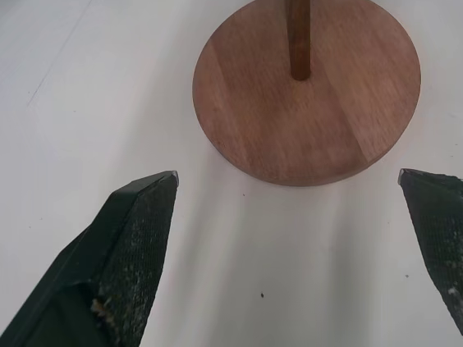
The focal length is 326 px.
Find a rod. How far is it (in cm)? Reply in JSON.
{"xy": [296, 10], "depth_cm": 14.7}
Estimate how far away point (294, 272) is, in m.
0.172
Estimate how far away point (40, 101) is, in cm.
25.0
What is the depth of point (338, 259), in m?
0.170
